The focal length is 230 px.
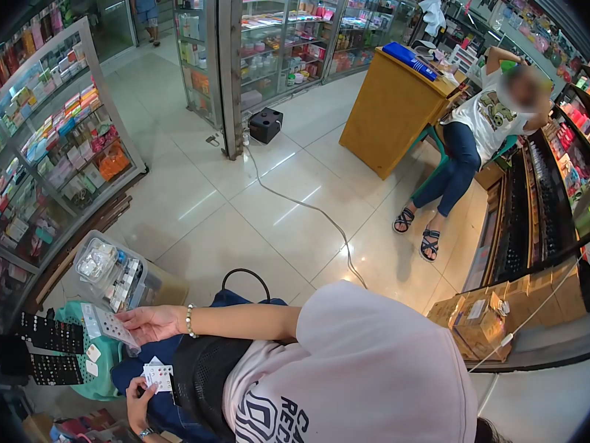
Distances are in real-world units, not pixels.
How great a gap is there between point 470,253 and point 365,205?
0.908 metres

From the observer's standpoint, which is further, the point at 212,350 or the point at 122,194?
the point at 122,194

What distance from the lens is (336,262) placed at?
110.2cm

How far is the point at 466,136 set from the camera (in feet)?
2.750

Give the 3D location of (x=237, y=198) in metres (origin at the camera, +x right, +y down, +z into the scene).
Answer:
(-0.315, -0.125, 1.205)

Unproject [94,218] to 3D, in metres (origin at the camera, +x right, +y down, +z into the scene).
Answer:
(-1.213, -0.026, 0.965)

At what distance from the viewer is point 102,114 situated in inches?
33.99

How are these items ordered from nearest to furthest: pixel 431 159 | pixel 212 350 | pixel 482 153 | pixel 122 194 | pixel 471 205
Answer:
pixel 212 350
pixel 482 153
pixel 122 194
pixel 471 205
pixel 431 159

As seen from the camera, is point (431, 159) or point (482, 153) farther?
point (431, 159)

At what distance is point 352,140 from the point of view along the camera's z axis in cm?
137.8

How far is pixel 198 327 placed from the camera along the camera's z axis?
0.336 metres

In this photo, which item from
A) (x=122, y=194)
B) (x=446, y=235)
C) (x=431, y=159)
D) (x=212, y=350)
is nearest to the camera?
(x=212, y=350)

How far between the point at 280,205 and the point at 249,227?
213 mm

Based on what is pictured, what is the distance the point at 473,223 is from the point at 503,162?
2.541 ft

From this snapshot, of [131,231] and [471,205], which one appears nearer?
[131,231]

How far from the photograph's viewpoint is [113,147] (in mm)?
1022

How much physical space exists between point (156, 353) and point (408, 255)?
49.80 inches

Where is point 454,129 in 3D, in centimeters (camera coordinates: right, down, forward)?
(86.6, -50.6, 93.8)

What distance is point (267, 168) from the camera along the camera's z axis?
4.309ft

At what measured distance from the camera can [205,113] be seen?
4.543 feet

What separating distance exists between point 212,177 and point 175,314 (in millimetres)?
1052

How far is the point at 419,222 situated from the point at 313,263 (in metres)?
0.762

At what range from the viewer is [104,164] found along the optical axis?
91.3cm
